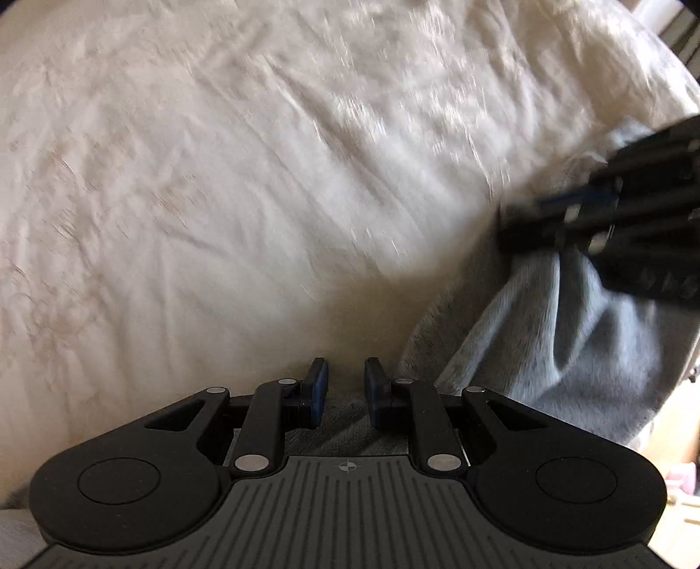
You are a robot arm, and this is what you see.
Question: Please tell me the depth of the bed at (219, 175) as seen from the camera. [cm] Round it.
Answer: 18 cm from the camera.

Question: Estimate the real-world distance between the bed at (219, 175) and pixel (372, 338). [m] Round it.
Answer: 0.13 m or so.

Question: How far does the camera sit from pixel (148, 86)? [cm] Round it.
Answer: I'd say 19 cm.

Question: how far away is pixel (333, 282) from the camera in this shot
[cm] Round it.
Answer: 17 cm.

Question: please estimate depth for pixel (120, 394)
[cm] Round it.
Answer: Pixel (120, 394) sits about 14 cm away.

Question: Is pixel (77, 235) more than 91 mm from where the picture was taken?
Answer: yes

